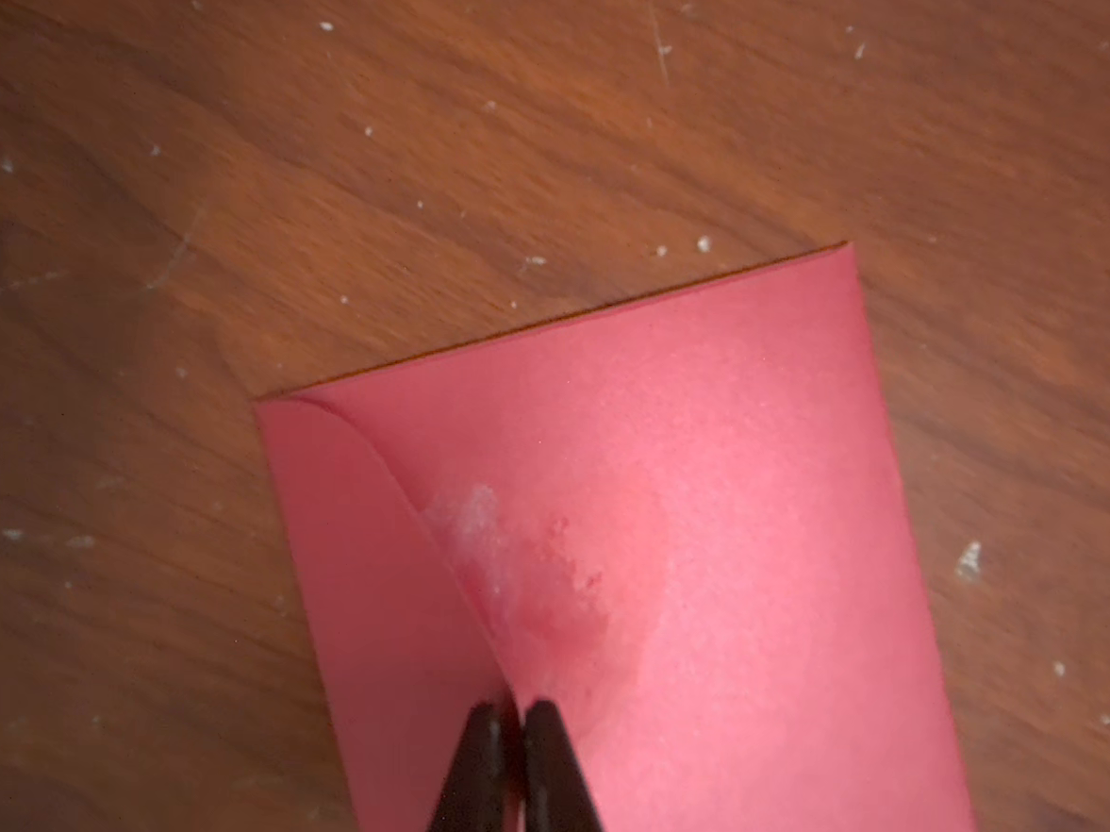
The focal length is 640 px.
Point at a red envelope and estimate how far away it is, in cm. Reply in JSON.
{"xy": [597, 512], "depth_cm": 11.3}
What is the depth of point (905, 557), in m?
0.12
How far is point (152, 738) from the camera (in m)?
0.11
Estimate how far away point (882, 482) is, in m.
0.12
